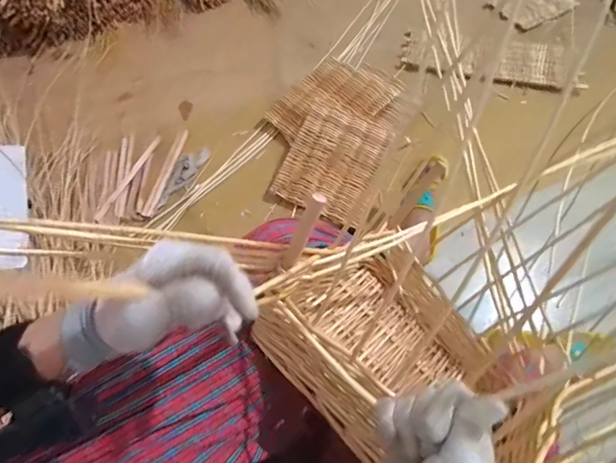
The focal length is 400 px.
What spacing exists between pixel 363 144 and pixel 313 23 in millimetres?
605

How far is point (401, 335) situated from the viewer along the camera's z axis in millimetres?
603

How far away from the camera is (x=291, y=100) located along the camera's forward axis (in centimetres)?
113.2

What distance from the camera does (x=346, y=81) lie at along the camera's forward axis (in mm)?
1165

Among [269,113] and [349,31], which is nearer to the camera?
[269,113]

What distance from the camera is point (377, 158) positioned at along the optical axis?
1031 mm

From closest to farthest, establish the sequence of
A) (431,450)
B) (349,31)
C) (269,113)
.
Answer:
(431,450), (269,113), (349,31)

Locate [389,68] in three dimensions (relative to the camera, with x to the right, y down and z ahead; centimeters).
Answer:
(26.4, -53.0, 129.4)

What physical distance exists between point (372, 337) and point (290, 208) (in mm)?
506

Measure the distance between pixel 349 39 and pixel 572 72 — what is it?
2.226 feet

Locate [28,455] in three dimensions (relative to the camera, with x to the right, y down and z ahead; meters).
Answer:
(-0.254, 0.204, 0.363)

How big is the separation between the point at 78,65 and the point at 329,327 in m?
1.229

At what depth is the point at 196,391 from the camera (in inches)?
17.62

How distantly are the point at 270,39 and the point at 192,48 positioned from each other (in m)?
0.281

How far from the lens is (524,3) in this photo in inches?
54.77

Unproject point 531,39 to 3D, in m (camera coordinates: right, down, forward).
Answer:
(0.775, -0.667, 1.383)

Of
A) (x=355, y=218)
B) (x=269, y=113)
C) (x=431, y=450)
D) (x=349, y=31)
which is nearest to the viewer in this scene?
(x=431, y=450)

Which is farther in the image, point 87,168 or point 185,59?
point 185,59

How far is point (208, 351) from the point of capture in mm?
462

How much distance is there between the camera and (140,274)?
29.2 centimetres

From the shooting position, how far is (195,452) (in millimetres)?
427

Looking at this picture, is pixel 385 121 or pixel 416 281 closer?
pixel 416 281

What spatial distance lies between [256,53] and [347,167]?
618 millimetres
